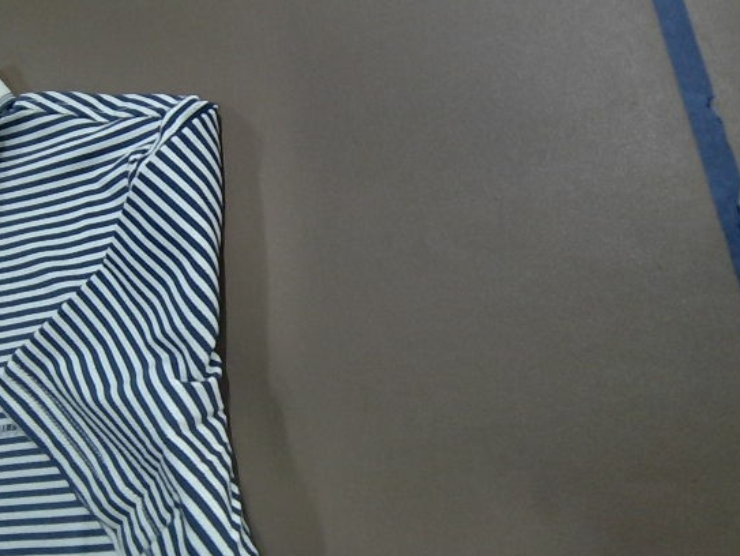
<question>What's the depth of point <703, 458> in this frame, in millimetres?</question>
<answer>201 millimetres</answer>
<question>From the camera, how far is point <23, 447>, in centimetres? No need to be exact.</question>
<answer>29 centimetres</answer>
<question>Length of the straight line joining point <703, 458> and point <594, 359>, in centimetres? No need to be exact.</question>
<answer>5 centimetres</answer>
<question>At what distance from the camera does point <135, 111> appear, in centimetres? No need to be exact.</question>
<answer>31 centimetres</answer>
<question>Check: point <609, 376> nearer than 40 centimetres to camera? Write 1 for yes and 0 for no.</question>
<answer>1</answer>
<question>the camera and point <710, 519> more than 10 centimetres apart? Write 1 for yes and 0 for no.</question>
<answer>1</answer>
